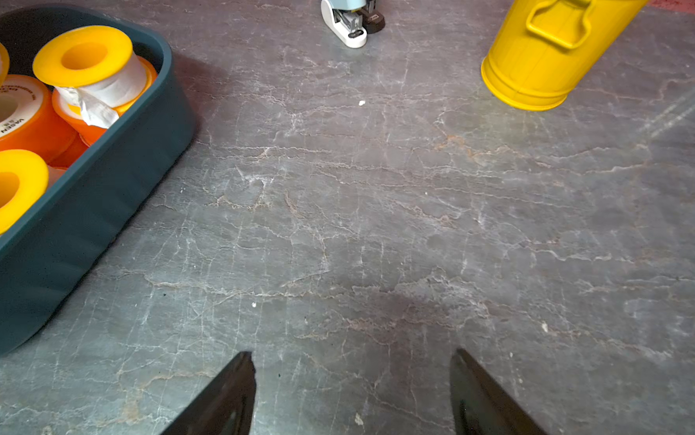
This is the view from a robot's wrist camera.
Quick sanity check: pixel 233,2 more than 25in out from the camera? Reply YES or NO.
NO
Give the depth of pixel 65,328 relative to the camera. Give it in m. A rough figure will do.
about 0.18m
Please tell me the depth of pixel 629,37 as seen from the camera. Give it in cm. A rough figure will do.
about 32cm
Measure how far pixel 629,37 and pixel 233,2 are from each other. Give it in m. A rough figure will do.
about 0.50m
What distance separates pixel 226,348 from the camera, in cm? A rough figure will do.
about 17cm
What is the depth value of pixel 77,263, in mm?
about 177mm
